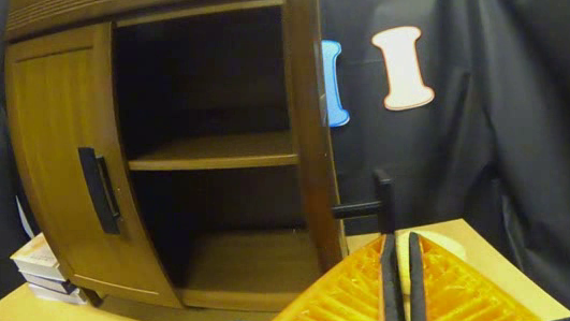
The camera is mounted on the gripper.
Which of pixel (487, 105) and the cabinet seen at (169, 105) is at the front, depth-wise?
That's the cabinet seen at (169, 105).
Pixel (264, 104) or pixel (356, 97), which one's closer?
I'd say pixel (264, 104).
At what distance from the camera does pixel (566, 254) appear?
0.721 metres.
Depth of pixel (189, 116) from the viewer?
0.782 metres.
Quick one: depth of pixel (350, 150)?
Close to 1.215 metres.
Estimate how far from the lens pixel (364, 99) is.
It's about 1.165 metres away.
